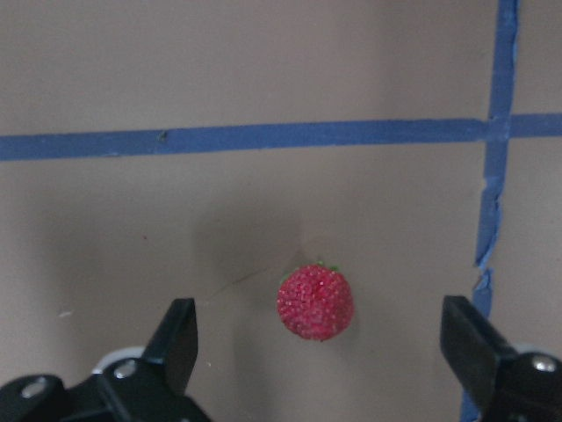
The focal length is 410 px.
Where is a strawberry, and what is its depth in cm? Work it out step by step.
Position in the image: (314, 301)
Opposite edges: (292, 274), (339, 332)
Apparent size = sqrt((339 - 292)**2 + (332 - 274)**2) = 75 px
Real size ~ 3.0 cm
Distance = focal length * real size / apparent size = 410 * 3.0 / 75 = 16.4 cm
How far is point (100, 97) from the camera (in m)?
0.16
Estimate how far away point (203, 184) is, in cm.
17.0
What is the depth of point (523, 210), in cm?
18.2
